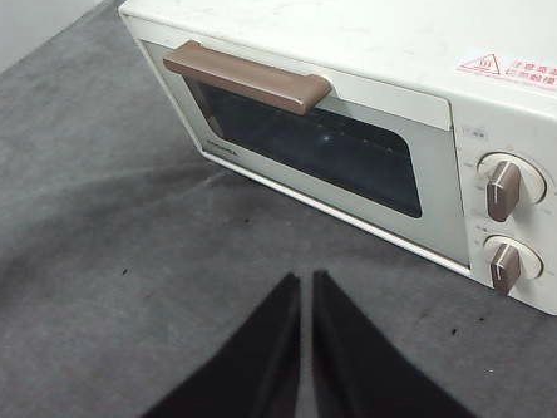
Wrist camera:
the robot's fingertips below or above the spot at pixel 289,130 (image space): below
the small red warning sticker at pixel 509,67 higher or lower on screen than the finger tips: higher
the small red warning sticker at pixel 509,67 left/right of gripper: right
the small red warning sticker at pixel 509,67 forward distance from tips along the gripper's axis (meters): 0.18
